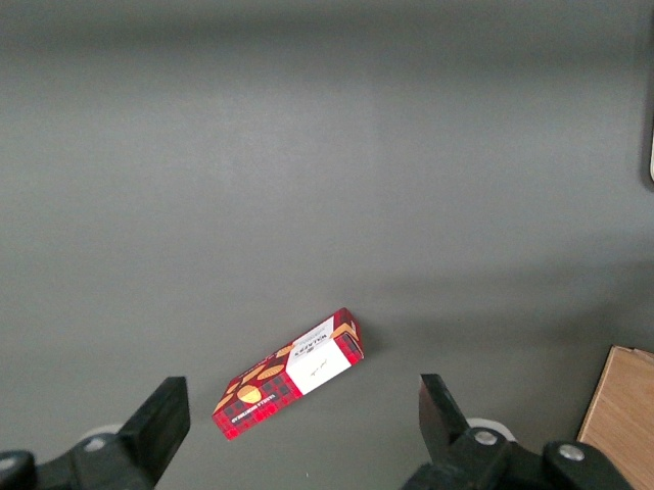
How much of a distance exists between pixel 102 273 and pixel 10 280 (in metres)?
0.136

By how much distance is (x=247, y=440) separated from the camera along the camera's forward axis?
0.608 meters

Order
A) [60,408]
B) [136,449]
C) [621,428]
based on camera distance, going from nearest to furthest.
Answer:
[136,449] < [621,428] < [60,408]

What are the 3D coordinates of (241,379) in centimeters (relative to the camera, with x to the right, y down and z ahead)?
(-12.9, 18.9, 57.8)

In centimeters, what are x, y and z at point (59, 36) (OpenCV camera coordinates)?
(-35.3, -28.0, 51.5)

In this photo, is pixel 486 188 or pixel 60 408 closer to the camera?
pixel 486 188

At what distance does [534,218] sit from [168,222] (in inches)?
19.93

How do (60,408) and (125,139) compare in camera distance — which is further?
(60,408)

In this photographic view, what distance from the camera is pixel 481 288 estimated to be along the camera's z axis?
0.556 metres

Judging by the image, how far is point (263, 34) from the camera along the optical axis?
509 millimetres

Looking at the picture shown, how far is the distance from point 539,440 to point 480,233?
0.354 metres

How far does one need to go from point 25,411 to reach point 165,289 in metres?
0.298

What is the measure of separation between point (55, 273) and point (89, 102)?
245mm

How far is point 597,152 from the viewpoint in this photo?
526 mm

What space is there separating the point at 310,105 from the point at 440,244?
0.258 meters

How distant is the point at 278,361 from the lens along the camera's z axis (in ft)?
1.788

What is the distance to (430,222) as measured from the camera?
54.3 cm

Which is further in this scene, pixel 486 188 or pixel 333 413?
pixel 333 413

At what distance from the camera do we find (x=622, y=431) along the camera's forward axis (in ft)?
1.704

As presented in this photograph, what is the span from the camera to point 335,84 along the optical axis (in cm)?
51.7

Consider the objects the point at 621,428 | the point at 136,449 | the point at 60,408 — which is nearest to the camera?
the point at 136,449

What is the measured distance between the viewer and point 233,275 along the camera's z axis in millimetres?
560

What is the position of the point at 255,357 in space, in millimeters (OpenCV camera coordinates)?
(-112, 163, 598)
